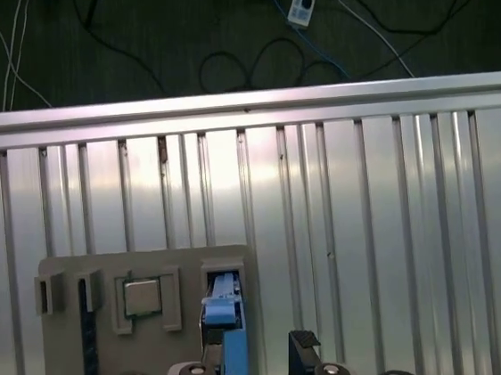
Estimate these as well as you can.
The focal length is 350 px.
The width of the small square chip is 3 centimetres.
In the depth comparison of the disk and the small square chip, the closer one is the disk.
